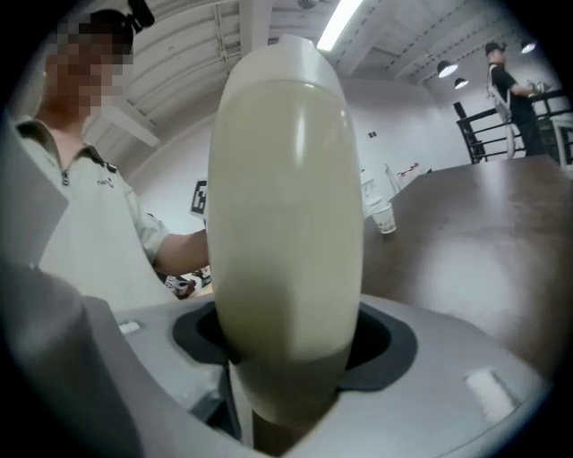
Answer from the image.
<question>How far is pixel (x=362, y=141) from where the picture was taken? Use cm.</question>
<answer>Pixel (x=362, y=141) sits about 184.0 centimeters away.</answer>
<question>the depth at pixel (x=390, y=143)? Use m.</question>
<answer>Pixel (x=390, y=143) sits about 1.930 meters away.</answer>
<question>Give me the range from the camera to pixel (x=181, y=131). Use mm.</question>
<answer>Looks like 1262 millimeters.</answer>
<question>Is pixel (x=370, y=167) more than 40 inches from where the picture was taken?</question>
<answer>yes</answer>
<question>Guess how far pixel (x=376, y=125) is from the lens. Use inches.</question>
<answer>Looks like 73.2 inches.</answer>
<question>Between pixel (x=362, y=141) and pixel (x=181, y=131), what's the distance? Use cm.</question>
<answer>Around 265.2 centimeters.</answer>
